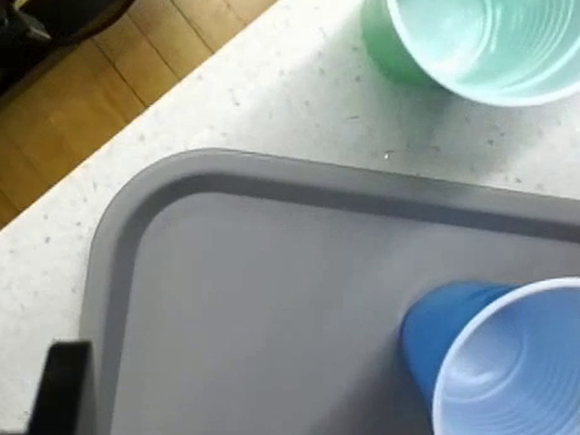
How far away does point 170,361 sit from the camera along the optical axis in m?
0.435

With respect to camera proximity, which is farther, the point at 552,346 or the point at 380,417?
the point at 380,417

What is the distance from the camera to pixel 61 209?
1.399ft

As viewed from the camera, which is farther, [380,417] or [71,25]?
[71,25]

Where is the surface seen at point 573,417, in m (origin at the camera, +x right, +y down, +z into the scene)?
(0.115, 0.083, 0.394)

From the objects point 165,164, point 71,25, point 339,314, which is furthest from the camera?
point 71,25

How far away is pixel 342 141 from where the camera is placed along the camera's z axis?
1.449ft

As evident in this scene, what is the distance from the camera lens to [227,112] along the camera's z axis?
434 millimetres

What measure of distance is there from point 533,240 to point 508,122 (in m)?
0.056

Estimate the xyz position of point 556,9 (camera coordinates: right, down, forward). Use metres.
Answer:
(0.103, -0.081, 0.384)

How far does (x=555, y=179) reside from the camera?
17.93 inches

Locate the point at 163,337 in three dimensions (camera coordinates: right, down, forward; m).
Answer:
(-0.061, 0.057, 0.434)

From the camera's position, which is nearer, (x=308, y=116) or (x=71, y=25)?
(x=308, y=116)

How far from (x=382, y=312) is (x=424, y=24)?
0.135 metres

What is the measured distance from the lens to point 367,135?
1.453ft

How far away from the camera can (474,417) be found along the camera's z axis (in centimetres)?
42.9

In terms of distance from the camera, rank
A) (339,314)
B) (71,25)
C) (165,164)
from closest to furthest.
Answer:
(165,164)
(339,314)
(71,25)

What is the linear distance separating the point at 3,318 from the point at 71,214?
0.060 m

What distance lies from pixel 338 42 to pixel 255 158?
0.068m

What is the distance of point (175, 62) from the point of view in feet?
4.241

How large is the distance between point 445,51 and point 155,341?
0.192 metres

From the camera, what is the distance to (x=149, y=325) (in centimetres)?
43.3

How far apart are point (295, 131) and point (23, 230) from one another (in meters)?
0.137
